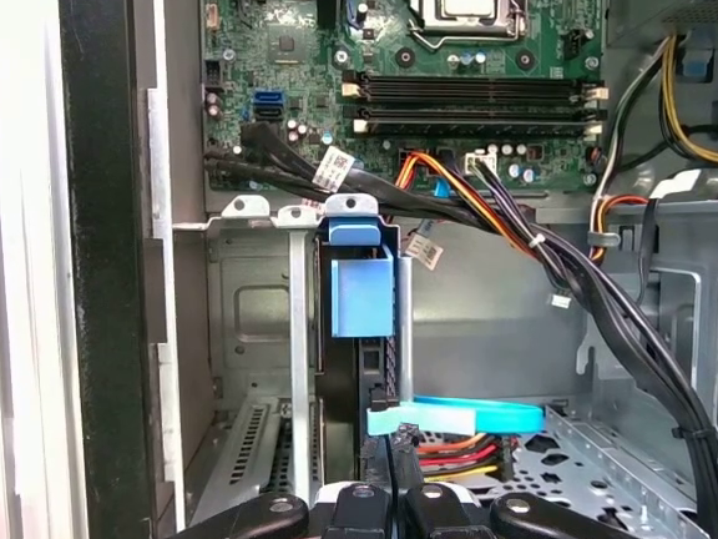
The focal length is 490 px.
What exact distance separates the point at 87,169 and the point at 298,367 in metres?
0.089

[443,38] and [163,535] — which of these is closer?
[163,535]

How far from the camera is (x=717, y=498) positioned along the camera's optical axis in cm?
20.1

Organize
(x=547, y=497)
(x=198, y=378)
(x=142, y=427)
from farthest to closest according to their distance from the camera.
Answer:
1. (x=198, y=378)
2. (x=547, y=497)
3. (x=142, y=427)

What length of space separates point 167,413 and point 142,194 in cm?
6.8

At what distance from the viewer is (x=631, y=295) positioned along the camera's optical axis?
263mm

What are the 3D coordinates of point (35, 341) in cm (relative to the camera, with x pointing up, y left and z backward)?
(-4.5, 20.5, -31.0)

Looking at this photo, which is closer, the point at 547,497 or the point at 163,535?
the point at 163,535

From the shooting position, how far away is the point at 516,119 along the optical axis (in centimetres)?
29.9

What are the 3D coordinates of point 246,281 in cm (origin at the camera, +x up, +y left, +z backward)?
(-0.8, 7.2, -31.6)

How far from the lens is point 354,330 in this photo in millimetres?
167

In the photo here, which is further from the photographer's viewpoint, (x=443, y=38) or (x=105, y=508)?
(x=443, y=38)

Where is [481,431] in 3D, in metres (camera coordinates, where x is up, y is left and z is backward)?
(-0.055, -0.042, -0.169)

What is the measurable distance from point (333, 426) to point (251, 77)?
0.692 ft

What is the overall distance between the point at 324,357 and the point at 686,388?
0.525ft

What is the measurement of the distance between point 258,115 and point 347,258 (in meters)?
0.159

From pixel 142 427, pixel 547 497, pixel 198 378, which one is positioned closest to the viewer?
pixel 142 427

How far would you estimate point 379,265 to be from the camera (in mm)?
167

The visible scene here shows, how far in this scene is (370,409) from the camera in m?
0.169

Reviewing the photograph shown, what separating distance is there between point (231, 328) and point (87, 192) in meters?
0.187

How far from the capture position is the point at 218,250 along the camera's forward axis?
1.024 ft

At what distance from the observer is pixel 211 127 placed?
0.952 ft

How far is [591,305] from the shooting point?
9.24 inches
